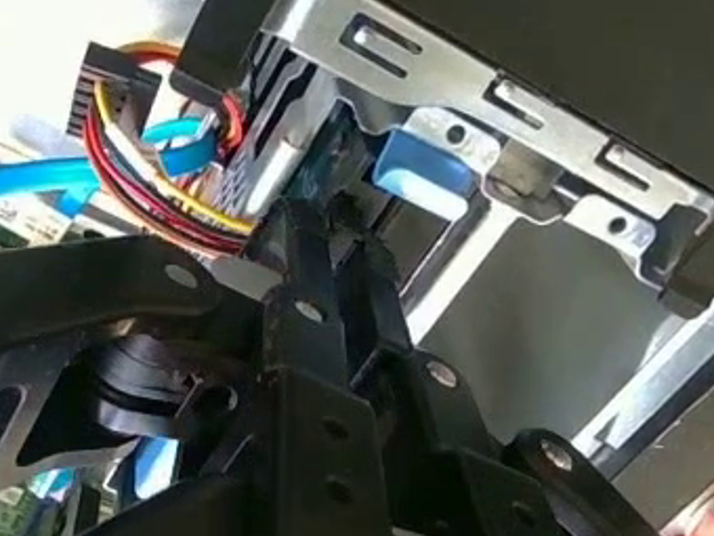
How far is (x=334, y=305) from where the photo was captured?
128mm

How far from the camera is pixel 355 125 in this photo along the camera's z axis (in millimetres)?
157

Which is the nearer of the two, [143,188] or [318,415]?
[318,415]

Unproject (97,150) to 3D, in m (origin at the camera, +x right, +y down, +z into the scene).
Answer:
(-0.050, -0.023, 0.158)

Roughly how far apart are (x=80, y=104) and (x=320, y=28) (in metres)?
0.062

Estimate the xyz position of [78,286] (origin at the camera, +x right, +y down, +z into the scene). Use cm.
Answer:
(-3.3, 0.2, 9.6)

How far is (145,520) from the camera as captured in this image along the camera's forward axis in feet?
0.242

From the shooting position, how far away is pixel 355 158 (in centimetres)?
15.4

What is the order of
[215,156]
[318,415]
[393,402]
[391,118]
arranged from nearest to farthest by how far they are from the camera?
[318,415] < [393,402] < [391,118] < [215,156]

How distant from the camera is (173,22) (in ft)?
0.928

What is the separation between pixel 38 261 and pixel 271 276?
4.2 cm

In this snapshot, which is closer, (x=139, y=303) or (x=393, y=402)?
(x=139, y=303)

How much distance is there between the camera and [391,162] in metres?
0.144

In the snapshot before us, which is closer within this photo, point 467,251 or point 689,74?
point 689,74

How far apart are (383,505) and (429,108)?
0.077 m

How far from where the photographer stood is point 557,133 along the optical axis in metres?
0.135

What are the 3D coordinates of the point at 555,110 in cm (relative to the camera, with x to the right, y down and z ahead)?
(3.0, -2.4, 13.3)

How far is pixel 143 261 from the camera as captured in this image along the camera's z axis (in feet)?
0.357

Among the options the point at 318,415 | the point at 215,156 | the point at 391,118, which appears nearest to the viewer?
the point at 318,415

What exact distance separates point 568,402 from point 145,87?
0.123 meters

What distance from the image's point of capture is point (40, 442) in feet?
0.320

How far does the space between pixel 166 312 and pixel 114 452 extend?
20 millimetres

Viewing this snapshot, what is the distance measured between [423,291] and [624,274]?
6.4 centimetres
